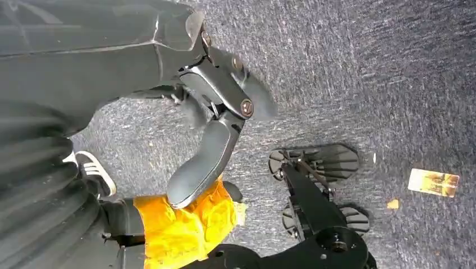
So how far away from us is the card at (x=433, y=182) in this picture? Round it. Approximately 53 centimeters.
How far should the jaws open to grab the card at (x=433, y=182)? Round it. About 5 centimeters, judging by the image.
